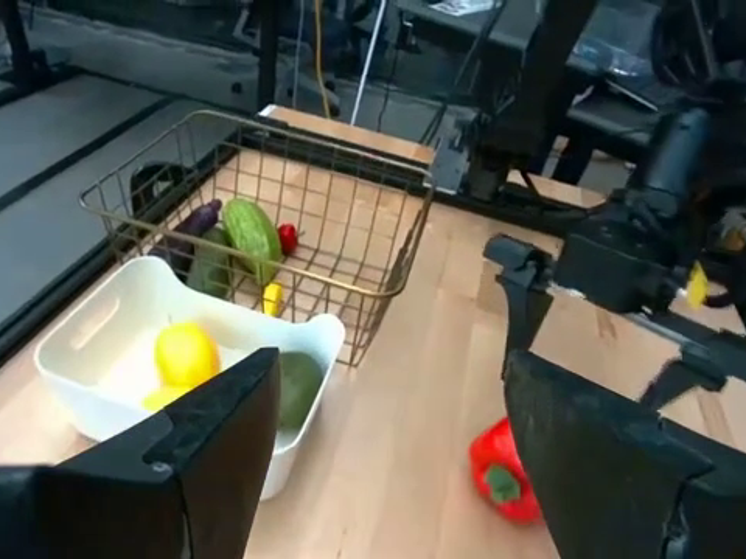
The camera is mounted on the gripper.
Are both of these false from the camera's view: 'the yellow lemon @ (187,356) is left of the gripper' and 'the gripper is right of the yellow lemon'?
no
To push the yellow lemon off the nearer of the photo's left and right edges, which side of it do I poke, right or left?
right
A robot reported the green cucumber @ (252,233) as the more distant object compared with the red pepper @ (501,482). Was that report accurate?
yes
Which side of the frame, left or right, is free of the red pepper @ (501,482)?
left
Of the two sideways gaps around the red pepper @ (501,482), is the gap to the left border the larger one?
yes
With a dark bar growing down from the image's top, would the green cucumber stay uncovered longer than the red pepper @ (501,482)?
no
